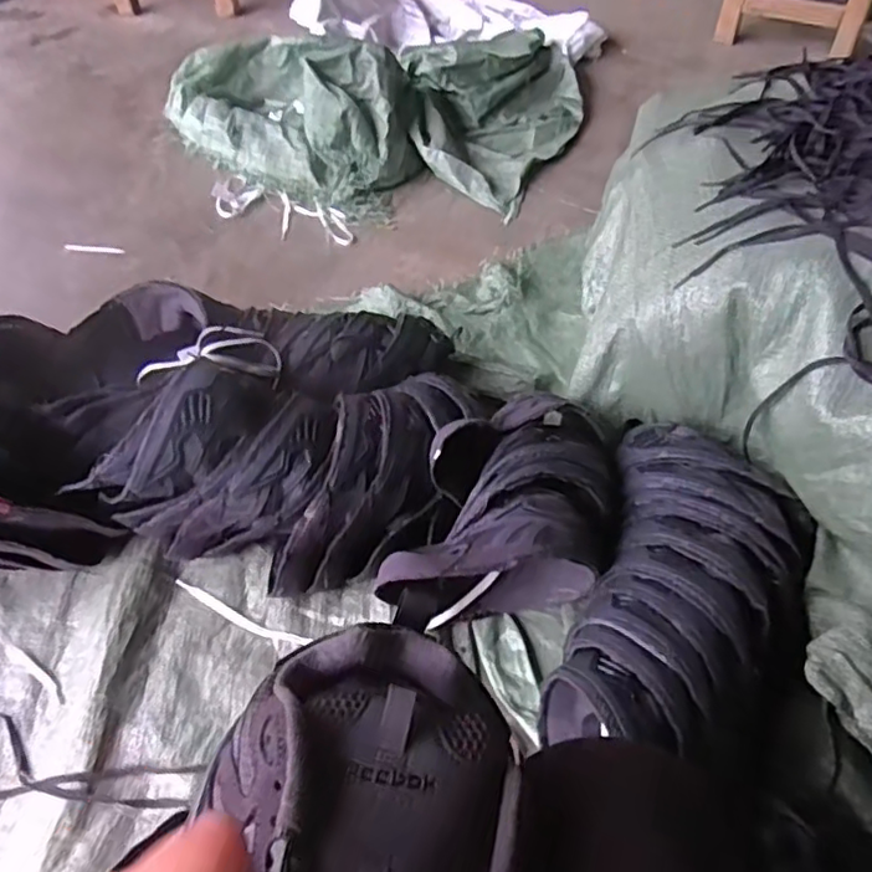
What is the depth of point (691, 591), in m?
0.637
